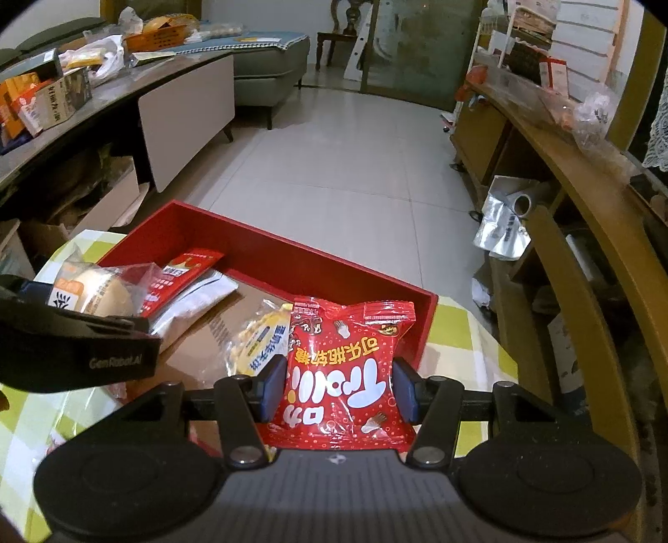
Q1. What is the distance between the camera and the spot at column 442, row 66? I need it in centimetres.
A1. 165.3 centimeters, roughly.

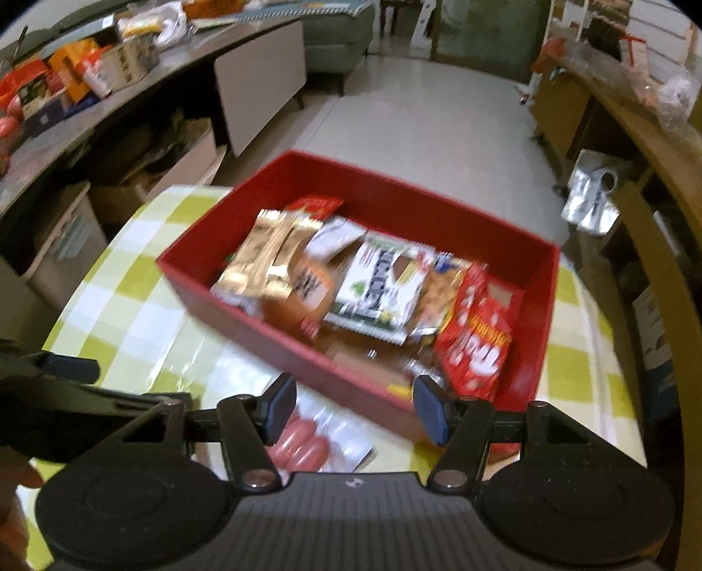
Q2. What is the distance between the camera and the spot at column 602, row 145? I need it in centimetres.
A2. 63.0 centimeters, roughly.

